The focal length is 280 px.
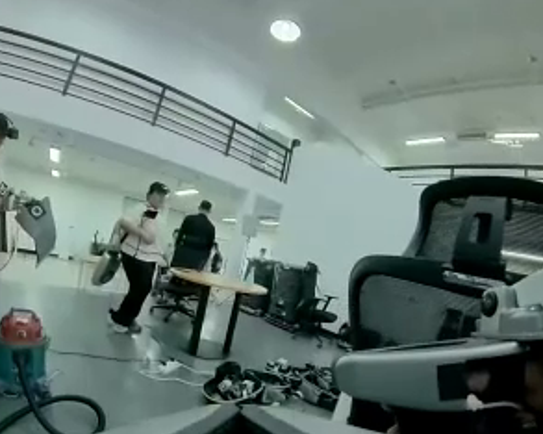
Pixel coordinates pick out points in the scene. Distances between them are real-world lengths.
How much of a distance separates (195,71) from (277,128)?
2.98 m

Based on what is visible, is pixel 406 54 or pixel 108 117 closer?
pixel 108 117

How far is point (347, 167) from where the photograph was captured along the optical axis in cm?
526.4

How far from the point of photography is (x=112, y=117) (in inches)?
160.67

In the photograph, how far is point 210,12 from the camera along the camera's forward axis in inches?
193.96

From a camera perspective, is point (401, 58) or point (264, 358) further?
point (401, 58)

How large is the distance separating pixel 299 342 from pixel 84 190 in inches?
315.21

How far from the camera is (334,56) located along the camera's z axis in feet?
20.98

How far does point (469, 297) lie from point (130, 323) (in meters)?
3.01

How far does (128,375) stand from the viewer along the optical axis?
5.410ft

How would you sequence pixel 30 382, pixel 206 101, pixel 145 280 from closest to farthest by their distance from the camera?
pixel 30 382
pixel 145 280
pixel 206 101

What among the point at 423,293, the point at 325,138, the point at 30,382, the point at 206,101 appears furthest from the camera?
the point at 325,138

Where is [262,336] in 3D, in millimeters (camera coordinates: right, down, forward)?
(-105, 1654, 3647)

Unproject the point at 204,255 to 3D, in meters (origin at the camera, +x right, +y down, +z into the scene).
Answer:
(-0.995, 0.556, 4.074)

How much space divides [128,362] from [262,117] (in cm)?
647.9

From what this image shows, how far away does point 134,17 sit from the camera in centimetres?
438.3

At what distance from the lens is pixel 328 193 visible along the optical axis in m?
5.40

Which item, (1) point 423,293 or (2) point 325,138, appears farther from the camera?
(2) point 325,138

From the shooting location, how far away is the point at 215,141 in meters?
5.42

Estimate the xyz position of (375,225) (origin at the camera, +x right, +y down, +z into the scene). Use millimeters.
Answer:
(1707, 107, 4568)

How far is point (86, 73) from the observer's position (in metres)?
3.86

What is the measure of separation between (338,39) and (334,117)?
2392 mm

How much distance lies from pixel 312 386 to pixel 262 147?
5.33 meters
